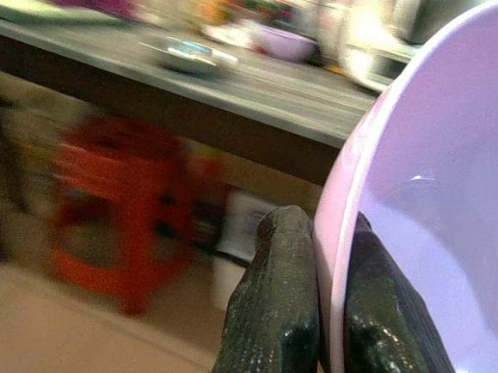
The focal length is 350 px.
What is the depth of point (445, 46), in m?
0.07
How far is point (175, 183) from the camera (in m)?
0.96
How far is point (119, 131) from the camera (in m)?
0.92
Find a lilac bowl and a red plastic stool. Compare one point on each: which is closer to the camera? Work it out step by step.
Lilac bowl: pixel (284, 45), depth ≈ 92.6 cm
Red plastic stool: pixel (125, 162), depth ≈ 83.4 cm
Depths: 83.4 < 92.6
Closer to the camera: red plastic stool
